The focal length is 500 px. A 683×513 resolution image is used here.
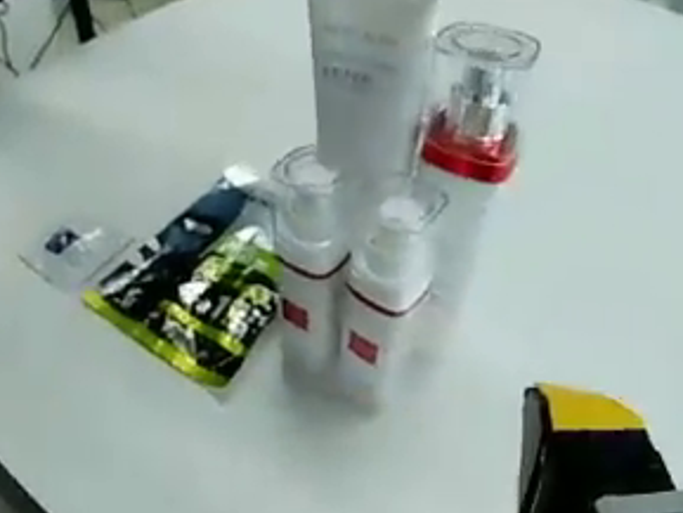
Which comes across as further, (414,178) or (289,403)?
(289,403)

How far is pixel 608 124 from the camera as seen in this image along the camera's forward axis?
460mm

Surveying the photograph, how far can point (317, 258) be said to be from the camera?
196mm

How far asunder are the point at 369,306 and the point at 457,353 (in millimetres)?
105

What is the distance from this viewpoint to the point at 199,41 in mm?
597

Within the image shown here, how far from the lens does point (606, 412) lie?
0.299 ft

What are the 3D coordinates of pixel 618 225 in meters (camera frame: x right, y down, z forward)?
(0.218, -0.013, 0.349)

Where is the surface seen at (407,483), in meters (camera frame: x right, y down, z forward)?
(0.035, 0.108, 0.220)

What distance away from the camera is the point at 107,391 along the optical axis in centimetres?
24.2

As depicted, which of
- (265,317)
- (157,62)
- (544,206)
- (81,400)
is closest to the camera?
(81,400)

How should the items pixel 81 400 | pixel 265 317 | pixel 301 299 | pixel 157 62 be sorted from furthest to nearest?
1. pixel 157 62
2. pixel 265 317
3. pixel 81 400
4. pixel 301 299

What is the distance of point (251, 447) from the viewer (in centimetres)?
22.9

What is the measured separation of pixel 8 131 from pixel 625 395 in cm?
58.0

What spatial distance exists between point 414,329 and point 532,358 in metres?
0.104

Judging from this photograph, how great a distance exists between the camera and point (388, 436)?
237 millimetres

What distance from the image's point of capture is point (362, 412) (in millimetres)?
247

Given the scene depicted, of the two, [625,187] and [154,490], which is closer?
[154,490]

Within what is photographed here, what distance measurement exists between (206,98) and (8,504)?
16.27 inches

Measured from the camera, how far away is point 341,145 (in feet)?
0.694

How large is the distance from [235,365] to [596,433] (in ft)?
0.669

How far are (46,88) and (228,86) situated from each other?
0.233m

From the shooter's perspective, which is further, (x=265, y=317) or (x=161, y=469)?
(x=265, y=317)

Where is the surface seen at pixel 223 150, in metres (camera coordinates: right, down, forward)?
(-0.100, -0.090, 0.410)
